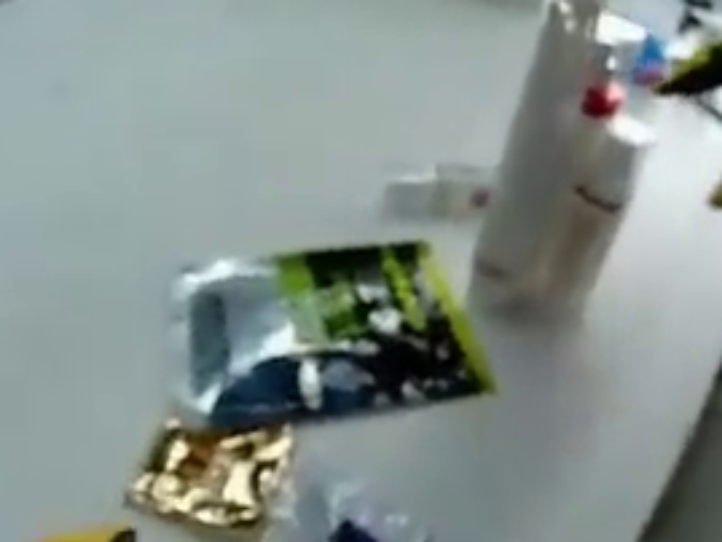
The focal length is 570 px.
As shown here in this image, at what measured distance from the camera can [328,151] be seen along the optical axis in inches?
17.67

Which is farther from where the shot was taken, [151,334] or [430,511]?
[151,334]

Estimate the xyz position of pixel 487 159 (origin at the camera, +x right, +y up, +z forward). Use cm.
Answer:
(10.5, 9.5, 46.6)

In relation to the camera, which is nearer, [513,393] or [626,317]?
[513,393]

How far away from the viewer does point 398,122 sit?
1.640 feet

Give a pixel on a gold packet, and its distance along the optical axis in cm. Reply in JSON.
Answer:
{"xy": [208, 478], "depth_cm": 23.3}

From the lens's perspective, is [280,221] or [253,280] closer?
[253,280]

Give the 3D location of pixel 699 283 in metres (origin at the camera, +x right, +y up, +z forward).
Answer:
(0.247, -0.007, 0.367)

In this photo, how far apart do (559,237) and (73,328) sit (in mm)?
275

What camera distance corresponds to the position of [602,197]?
27.6 cm

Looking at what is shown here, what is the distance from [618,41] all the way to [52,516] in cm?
35.8

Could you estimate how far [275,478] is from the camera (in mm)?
237

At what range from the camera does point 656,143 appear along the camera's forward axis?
0.546 metres

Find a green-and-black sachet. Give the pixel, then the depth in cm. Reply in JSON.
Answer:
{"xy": [331, 331], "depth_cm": 30.3}

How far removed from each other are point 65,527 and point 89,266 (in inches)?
6.64

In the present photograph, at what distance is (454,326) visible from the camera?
0.315 m

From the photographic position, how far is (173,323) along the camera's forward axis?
0.983 ft

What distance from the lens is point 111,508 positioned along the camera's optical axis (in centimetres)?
21.6

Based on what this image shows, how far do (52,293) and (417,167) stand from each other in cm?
28.2
